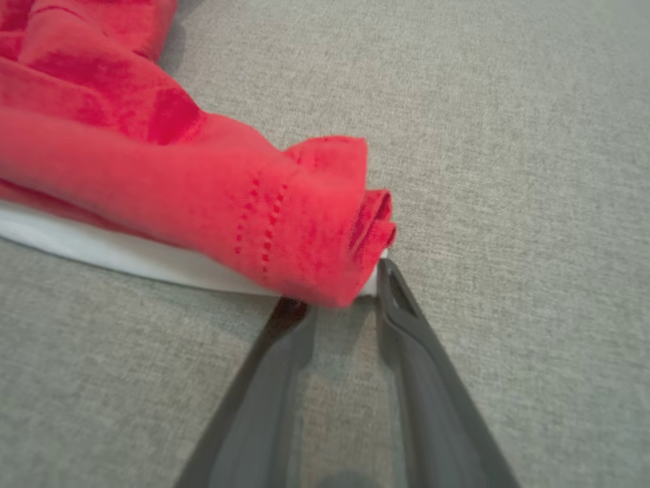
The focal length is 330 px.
In camera coordinates, the spot at pixel <287, 93> has a depth of six inches.
Taking depth into account, the spot at pixel <573, 404> and the spot at pixel <219, 250> are four inches apart.
The camera is separated from the spot at pixel <219, 250> by three inches.
The distance from the camera to the spot at pixel <74, 415> is three inches.
Of the spot at pixel <273, 396> and the spot at pixel <550, 331>, the one nearer the lens is the spot at pixel <273, 396>.
The spot at pixel <103, 343> appears at a camera distance of four inches.
